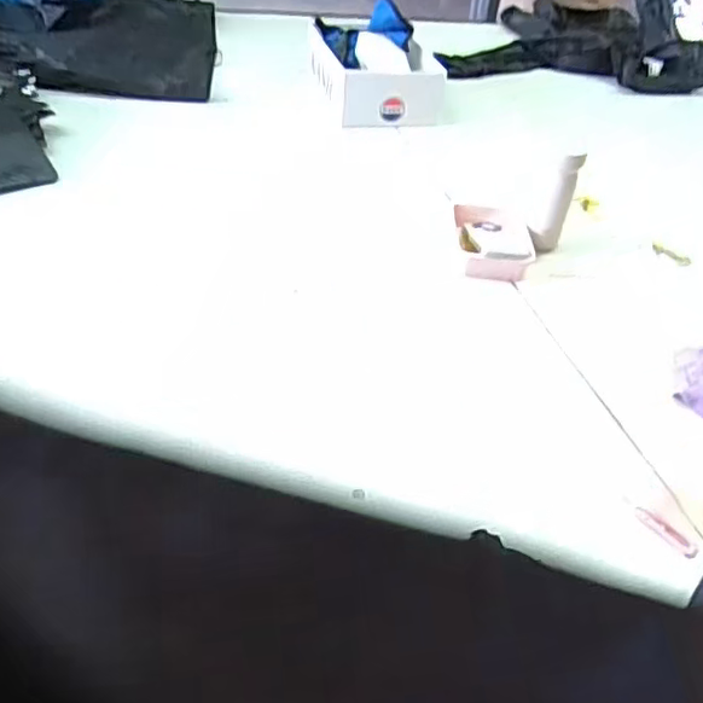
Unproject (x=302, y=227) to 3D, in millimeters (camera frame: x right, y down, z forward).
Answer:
(-84, -213, 1177)

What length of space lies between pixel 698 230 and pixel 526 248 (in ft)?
1.367

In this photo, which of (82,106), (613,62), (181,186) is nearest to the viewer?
(181,186)

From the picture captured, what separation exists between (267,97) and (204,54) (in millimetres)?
236

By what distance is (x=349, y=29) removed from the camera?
1.609 meters

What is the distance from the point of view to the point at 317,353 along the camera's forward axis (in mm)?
959

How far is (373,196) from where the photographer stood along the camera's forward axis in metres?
1.256

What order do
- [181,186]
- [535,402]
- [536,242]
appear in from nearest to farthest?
[535,402], [536,242], [181,186]

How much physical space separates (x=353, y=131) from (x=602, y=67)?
0.830 m

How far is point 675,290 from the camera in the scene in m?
1.142

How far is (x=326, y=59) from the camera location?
5.306 ft

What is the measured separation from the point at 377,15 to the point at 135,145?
594mm

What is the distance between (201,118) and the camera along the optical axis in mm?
1438

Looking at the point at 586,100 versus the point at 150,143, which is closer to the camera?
the point at 150,143

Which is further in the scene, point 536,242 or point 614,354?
point 536,242

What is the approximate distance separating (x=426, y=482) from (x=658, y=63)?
1.578 meters

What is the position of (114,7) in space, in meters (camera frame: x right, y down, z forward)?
(-0.614, -0.889, 1.771)

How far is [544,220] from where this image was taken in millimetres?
1113

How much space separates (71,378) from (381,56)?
3.481 feet

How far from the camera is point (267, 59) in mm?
1769

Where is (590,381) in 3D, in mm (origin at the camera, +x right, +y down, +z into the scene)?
(315, 39, 902)

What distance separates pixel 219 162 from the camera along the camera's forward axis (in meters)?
1.315

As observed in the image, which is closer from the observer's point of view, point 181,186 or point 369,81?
point 181,186
